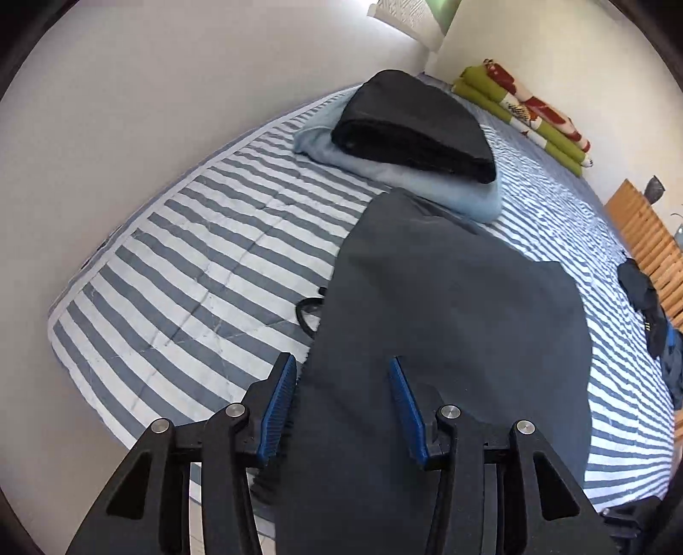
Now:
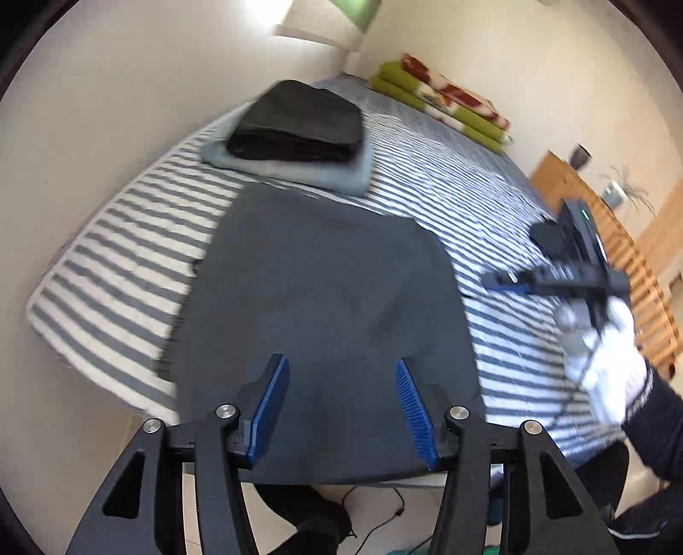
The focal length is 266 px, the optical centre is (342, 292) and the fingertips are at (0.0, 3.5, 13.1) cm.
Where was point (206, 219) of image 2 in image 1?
[311, 233]
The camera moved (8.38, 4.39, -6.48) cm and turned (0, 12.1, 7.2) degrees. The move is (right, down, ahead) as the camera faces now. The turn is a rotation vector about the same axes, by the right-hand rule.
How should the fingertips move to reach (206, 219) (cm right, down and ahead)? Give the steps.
Same point in image 1: (311, 233)
Lens distortion: too large to triangulate
Depth ~ 28.5 cm
Right of the camera ~ -16.5 cm
Down from the camera ~ -9.0 cm
From the fingertips = (right, down, depth) - fingertips = (-16.5, -9.0, 28.5) - (0.0, 3.5, 13.1) = (-16.5, -12.5, 15.4) cm
Between the fingers? no
